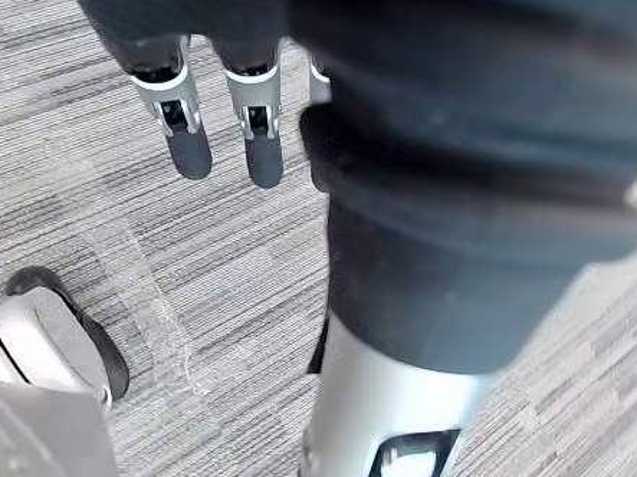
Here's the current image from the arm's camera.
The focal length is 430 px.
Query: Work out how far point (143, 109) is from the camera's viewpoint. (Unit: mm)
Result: 594 mm
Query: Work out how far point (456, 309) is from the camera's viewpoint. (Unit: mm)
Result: 62 mm
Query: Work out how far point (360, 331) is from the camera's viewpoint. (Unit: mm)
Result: 70 mm
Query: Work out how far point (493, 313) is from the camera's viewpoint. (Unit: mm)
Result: 62 mm
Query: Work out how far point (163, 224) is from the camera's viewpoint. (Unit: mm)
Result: 578 mm
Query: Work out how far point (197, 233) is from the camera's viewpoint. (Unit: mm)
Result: 593 mm
